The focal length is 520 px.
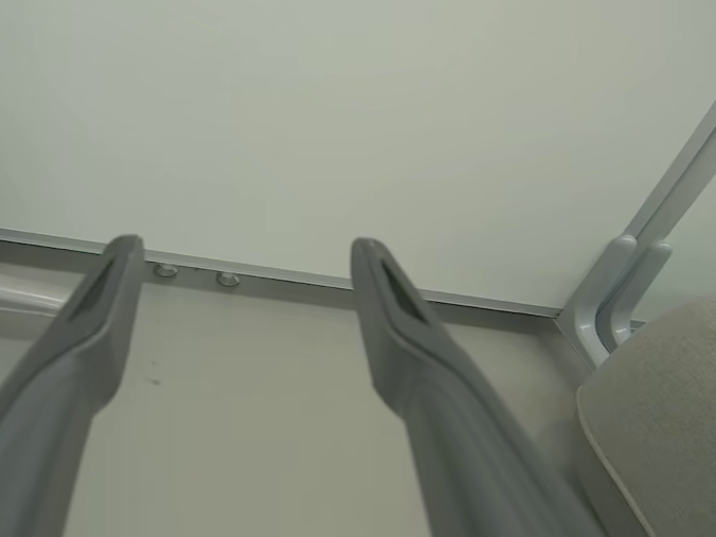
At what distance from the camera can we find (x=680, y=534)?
570 millimetres

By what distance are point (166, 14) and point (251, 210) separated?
27.9 centimetres

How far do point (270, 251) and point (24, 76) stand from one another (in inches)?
15.77

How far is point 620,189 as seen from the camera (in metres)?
0.821

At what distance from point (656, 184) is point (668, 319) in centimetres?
27.4

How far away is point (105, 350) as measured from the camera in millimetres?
76

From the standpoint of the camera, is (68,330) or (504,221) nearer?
(68,330)

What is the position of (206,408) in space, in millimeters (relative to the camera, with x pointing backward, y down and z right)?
(-643, 179, -189)

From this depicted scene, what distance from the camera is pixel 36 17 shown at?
0.477m

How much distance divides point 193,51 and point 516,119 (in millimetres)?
418

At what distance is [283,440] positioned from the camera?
652 millimetres

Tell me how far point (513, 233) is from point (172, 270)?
52.0 cm

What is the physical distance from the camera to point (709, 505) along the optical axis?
550mm

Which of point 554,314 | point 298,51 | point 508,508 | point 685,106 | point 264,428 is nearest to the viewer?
point 508,508

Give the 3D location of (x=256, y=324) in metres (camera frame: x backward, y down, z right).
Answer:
(-0.787, 0.087, -0.152)

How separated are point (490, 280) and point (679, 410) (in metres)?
0.335

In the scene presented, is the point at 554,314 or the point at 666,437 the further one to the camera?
the point at 554,314

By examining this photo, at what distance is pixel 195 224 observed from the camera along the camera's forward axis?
0.693m

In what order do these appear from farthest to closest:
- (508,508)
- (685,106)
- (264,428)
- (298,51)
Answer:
1. (685,106)
2. (264,428)
3. (298,51)
4. (508,508)

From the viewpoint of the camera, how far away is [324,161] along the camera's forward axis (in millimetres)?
679

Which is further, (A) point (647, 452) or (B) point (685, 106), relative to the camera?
(B) point (685, 106)

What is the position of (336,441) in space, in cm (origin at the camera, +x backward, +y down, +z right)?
(-68.0, 21.7, -2.9)

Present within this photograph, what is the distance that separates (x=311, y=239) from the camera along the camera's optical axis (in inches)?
29.76
